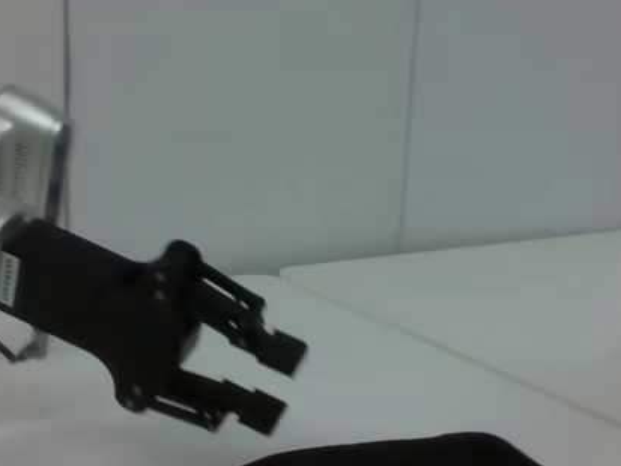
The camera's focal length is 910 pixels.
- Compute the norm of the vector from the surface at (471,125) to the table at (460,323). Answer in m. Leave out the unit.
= 0.353
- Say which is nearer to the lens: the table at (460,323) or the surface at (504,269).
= table at (460,323)
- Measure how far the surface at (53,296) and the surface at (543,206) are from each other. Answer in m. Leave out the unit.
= 0.832
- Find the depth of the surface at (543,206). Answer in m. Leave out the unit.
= 1.155
